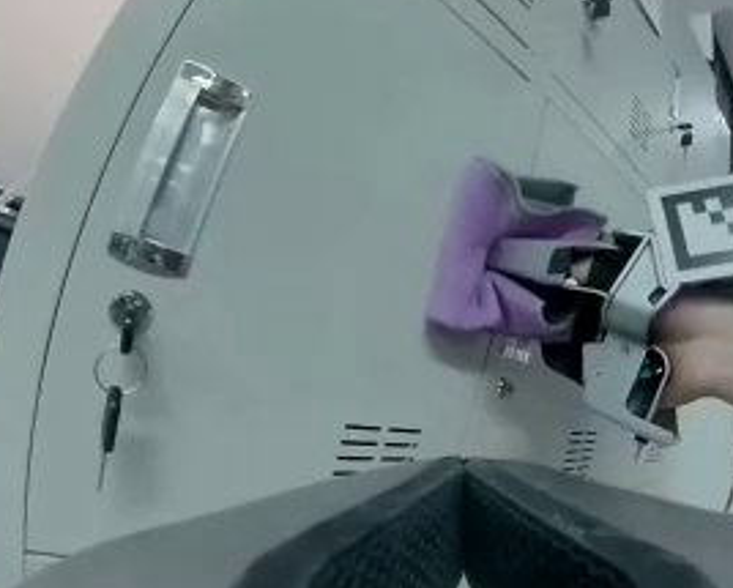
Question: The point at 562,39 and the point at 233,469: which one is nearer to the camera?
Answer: The point at 233,469 is closest.

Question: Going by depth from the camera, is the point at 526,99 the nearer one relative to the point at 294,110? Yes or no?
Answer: No

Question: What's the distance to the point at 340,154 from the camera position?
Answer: It's about 24.7 cm away.

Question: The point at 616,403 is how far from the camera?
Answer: Depth: 20.6 cm.

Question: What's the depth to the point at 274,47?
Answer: It's about 21.8 cm away.

